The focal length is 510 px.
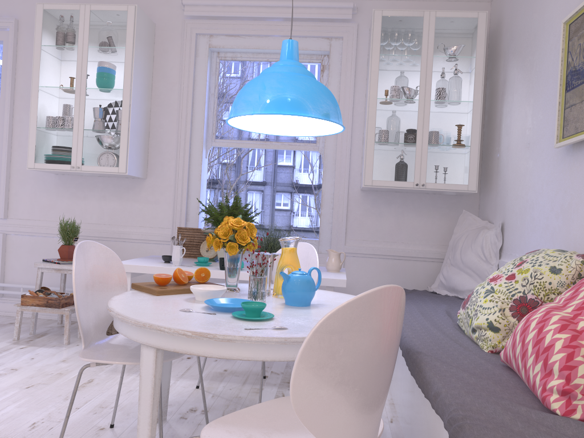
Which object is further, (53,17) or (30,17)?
(30,17)

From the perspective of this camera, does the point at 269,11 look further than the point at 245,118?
Yes

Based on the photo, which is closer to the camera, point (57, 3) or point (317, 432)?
point (317, 432)

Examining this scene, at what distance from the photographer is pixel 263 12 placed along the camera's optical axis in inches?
161

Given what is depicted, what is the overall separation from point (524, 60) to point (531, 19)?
24 cm

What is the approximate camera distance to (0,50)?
587 cm

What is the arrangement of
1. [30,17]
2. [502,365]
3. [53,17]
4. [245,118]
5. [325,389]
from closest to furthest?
1. [325,389]
2. [502,365]
3. [245,118]
4. [53,17]
5. [30,17]

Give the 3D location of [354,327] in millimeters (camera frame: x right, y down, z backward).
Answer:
(132, 229, -1070)

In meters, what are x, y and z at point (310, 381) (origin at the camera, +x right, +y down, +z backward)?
(0.04, 0.33, -1.04)

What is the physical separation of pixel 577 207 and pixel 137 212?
327 centimetres

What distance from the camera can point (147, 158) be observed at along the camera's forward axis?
168 inches

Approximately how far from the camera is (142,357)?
5.30 ft

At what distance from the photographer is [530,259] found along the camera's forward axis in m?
2.16

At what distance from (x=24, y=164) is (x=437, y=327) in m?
3.71

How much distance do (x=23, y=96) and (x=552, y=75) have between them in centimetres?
409

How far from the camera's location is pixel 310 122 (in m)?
2.64

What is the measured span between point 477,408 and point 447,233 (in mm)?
2763

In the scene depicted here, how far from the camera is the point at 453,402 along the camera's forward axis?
1.44 metres

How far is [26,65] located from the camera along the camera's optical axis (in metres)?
4.38

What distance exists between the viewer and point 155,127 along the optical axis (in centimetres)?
427

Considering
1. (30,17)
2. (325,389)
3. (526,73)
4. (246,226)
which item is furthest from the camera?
(30,17)

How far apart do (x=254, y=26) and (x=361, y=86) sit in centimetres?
102

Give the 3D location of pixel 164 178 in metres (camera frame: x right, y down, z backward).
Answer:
(-1.07, -0.34, -4.26)
